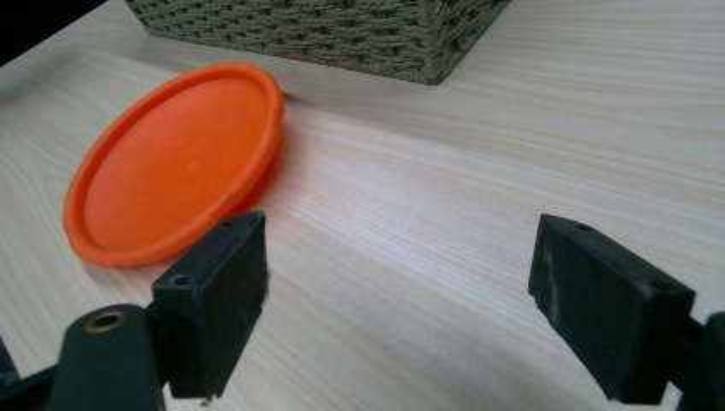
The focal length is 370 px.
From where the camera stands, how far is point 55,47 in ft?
1.649

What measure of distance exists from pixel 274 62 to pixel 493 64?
17.0cm

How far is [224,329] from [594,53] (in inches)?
8.96

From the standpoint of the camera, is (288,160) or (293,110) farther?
(293,110)

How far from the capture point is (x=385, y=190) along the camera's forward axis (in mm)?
184

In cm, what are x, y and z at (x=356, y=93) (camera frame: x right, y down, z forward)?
(-0.4, -7.3, 24.1)

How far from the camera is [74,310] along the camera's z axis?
19.3cm

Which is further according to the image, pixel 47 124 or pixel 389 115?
pixel 47 124

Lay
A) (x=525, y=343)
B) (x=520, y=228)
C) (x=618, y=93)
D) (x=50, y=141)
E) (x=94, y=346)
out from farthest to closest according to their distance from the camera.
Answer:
(x=50, y=141)
(x=618, y=93)
(x=520, y=228)
(x=525, y=343)
(x=94, y=346)

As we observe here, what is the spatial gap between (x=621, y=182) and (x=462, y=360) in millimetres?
98

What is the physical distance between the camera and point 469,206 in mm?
165

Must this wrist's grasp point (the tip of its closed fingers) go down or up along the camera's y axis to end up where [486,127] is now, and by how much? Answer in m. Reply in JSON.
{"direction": "up", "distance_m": 0.046}

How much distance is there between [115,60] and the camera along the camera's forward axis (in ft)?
1.322

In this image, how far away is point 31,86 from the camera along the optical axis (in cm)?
42.8

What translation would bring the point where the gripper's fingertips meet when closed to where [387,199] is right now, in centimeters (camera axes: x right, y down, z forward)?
(0.3, -0.9, 6.8)

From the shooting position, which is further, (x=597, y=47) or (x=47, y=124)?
(x=47, y=124)

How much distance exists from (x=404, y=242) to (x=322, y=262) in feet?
0.125

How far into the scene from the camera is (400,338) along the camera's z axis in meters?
0.138

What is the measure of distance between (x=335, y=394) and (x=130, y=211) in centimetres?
17.1

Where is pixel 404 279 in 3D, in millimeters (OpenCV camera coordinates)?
(17, 30, 152)

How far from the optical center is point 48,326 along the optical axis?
19.2 centimetres

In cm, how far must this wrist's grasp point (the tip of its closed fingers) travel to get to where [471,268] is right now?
5.2

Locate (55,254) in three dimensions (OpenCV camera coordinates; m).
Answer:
(-0.188, 0.030, 0.227)

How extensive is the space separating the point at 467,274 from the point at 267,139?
0.120 meters

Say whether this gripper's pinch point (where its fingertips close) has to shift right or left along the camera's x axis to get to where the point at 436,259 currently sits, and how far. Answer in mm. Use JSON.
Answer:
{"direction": "right", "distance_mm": 22}

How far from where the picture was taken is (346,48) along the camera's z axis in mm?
245

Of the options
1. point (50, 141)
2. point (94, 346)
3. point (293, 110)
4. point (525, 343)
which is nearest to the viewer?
point (94, 346)
